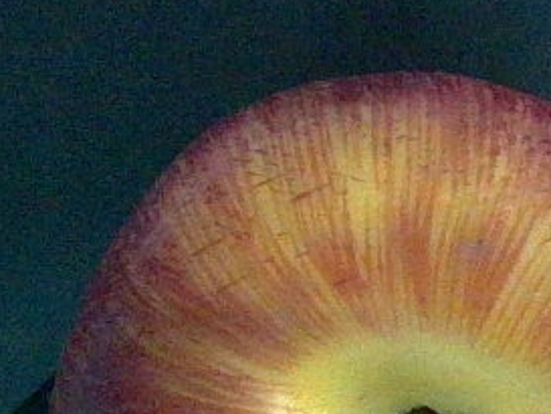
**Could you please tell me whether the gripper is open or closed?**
Sorry, I can't tell from this view.

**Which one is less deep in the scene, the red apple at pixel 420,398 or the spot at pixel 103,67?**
red apple at pixel 420,398

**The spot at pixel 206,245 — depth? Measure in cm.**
7.0

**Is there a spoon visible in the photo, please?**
No, there isn't.

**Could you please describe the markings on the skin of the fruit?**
It has fine red and yellow streaks that fan out from the pale area around its stem hollow.

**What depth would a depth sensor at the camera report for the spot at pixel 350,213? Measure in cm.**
6.8

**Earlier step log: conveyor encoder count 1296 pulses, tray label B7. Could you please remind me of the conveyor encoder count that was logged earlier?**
The logged conveyor encoder count was 1296 pulses.

